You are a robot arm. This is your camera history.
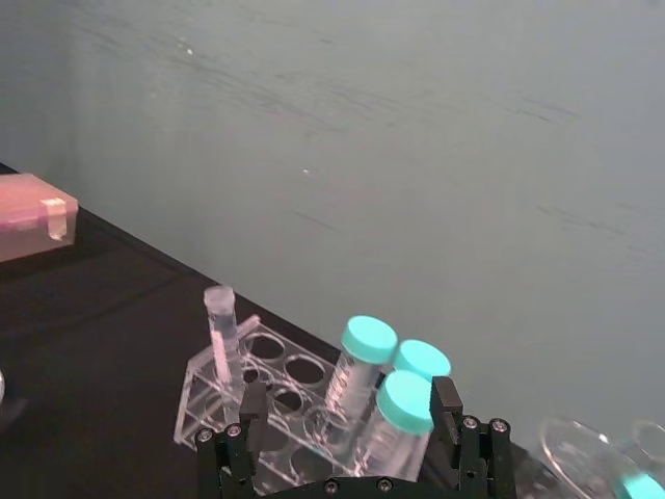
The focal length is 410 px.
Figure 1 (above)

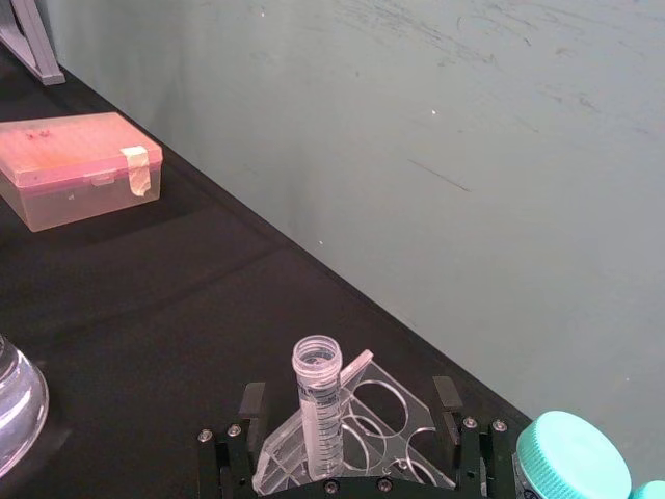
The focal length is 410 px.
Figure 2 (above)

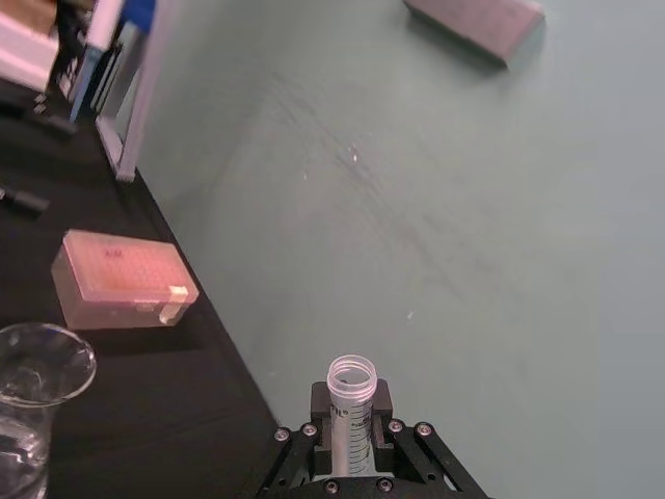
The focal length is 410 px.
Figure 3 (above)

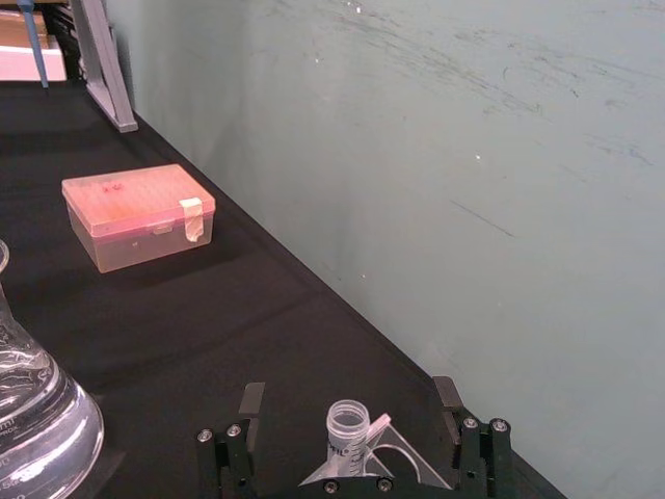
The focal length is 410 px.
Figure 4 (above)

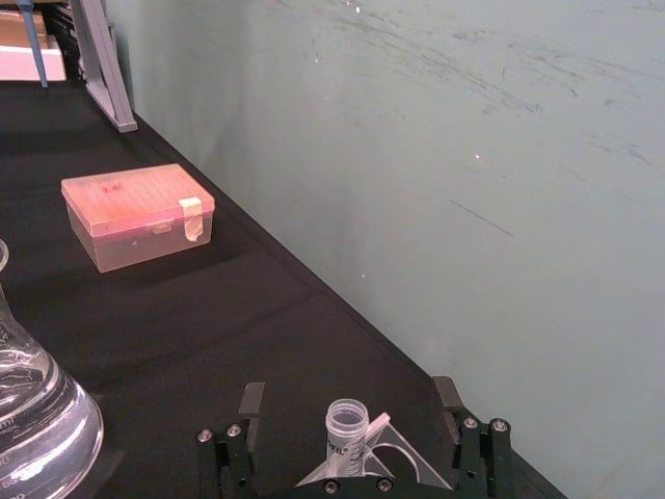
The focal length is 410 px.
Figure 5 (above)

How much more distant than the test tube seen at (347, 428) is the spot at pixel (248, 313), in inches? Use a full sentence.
The range offset of the spot at pixel (248, 313) beyond the test tube seen at (347, 428) is 7.9 in.
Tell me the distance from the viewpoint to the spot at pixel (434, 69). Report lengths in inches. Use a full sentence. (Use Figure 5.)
Relative to the camera, the spot at pixel (434, 69) sits at a depth of 25.1 in.
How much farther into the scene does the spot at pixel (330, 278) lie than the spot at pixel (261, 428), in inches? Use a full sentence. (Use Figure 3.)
From the camera, the spot at pixel (330, 278) is more distant than the spot at pixel (261, 428) by 16.4 in.
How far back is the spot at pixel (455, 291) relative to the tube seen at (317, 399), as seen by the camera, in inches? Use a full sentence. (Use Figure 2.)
The camera's distance to the spot at pixel (455, 291) is greater than its distance to the tube seen at (317, 399) by 22.6 in.
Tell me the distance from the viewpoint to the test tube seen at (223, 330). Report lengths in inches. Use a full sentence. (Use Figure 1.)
The depth of the test tube seen at (223, 330) is 10.0 in.
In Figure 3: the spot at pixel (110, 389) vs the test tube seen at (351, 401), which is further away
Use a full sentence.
Looking at the spot at pixel (110, 389) and the test tube seen at (351, 401), the one further back is the spot at pixel (110, 389).
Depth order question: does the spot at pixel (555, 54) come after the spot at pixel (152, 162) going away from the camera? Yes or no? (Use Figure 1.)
No.
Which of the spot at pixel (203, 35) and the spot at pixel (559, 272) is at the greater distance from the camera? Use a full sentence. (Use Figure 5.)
In terms of distance to the camera, between the spot at pixel (203, 35) and the spot at pixel (559, 272) the larger belongs to the spot at pixel (203, 35).
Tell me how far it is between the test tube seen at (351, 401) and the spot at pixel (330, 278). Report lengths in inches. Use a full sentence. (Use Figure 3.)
The distance from the test tube seen at (351, 401) to the spot at pixel (330, 278) is 27.9 in.
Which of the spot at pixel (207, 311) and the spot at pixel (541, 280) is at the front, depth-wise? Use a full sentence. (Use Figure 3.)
Between the spot at pixel (207, 311) and the spot at pixel (541, 280), the one closer to the camera is the spot at pixel (207, 311).
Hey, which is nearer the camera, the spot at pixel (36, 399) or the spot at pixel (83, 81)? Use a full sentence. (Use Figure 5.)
Between the spot at pixel (36, 399) and the spot at pixel (83, 81), the lens is nearest to the spot at pixel (36, 399).
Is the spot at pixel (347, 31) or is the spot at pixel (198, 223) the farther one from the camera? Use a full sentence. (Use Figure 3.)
Depth comparison of the spot at pixel (347, 31) and the spot at pixel (198, 223): the farther is the spot at pixel (198, 223).
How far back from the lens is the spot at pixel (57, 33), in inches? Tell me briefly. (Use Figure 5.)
The spot at pixel (57, 33) sits 55.7 in from the camera.
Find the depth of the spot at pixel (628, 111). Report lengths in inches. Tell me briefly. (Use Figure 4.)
The depth of the spot at pixel (628, 111) is 19.0 in.
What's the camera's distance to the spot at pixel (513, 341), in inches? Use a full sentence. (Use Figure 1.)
The estimated depth of the spot at pixel (513, 341) from the camera is 28.4 in.
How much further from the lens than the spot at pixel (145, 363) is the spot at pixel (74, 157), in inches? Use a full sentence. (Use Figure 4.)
From the camera, the spot at pixel (74, 157) is more distant than the spot at pixel (145, 363) by 7.6 in.
